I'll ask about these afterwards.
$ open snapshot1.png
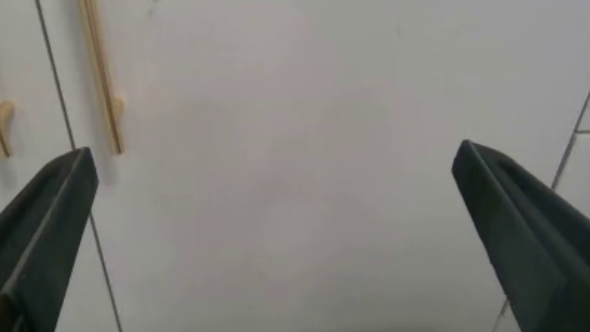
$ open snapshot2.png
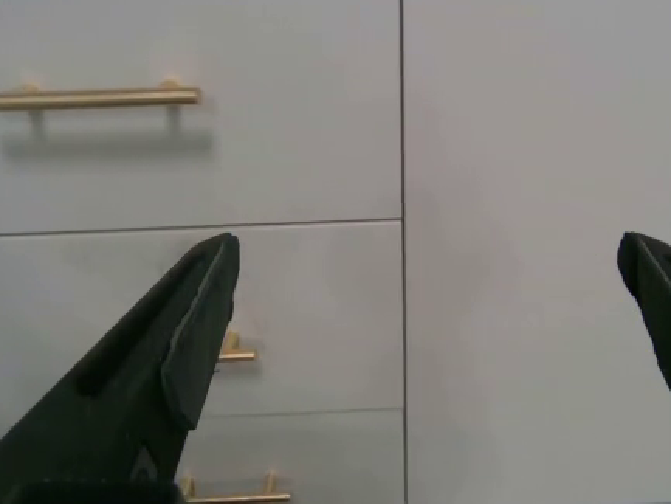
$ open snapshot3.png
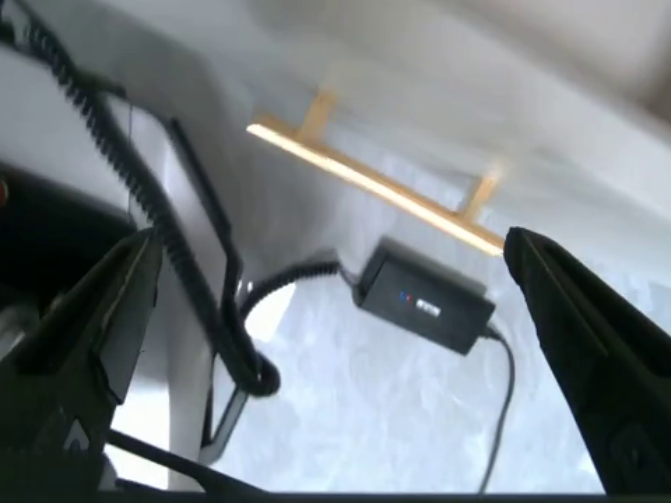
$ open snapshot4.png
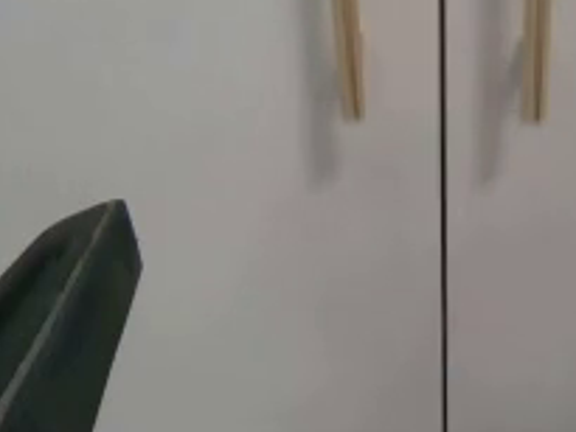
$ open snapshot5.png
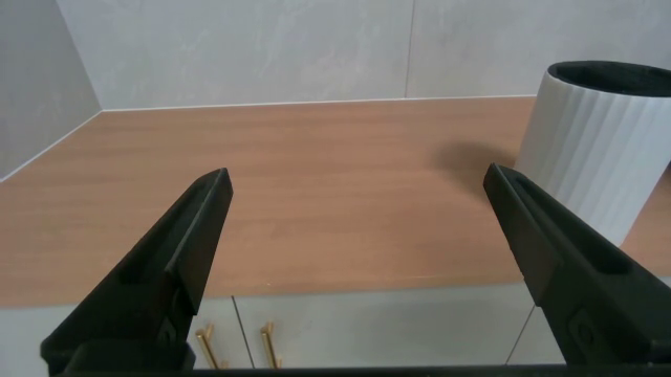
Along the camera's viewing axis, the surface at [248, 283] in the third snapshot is 713 mm out.
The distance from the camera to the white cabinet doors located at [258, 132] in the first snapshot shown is 355 mm.
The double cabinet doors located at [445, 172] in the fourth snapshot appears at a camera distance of 442 mm.
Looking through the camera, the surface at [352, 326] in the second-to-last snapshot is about 502 mm away.
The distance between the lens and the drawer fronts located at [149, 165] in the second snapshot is 365 mm.
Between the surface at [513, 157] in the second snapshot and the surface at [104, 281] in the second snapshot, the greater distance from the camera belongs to the surface at [104, 281] in the second snapshot.
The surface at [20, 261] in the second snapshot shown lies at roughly 417 mm from the camera.
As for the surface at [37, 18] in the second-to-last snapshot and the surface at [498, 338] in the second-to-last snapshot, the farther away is the surface at [498, 338] in the second-to-last snapshot.
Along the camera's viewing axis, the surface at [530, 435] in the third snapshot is 852 mm out.
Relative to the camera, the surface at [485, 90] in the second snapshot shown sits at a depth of 325 mm.
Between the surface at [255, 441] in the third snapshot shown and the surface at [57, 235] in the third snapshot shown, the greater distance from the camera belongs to the surface at [255, 441] in the third snapshot shown.
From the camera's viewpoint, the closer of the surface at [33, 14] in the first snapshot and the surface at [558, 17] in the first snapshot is the surface at [33, 14] in the first snapshot.
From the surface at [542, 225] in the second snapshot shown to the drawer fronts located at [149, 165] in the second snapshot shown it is 293 mm.
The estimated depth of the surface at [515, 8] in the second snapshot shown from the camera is 296 mm.
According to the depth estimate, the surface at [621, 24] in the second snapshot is 297 mm from the camera.
